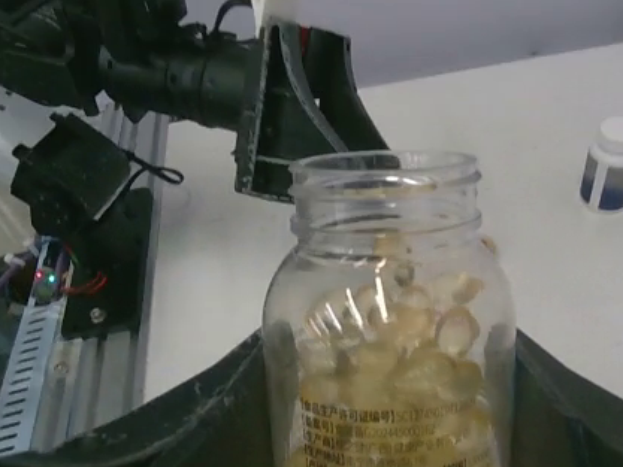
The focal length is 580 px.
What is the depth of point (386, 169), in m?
0.10
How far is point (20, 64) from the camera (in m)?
0.37
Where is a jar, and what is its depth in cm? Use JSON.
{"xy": [389, 323], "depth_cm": 9.9}
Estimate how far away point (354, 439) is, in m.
0.10
